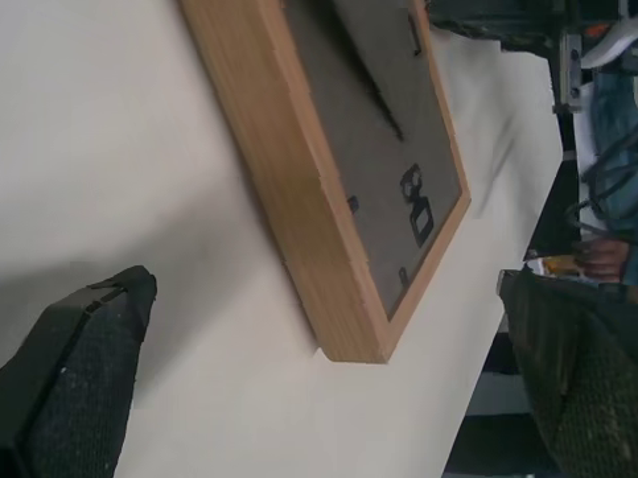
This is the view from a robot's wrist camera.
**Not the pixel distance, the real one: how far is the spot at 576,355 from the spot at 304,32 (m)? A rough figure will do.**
about 0.10 m

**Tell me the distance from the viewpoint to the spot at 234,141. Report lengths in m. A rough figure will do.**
about 0.14 m

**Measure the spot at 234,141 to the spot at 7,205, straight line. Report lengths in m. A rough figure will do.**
about 0.06 m

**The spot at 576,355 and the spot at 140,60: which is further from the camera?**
the spot at 140,60

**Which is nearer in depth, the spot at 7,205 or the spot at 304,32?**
the spot at 7,205

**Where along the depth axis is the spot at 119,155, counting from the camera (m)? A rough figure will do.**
about 0.11 m

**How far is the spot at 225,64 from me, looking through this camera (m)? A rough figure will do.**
about 0.13 m

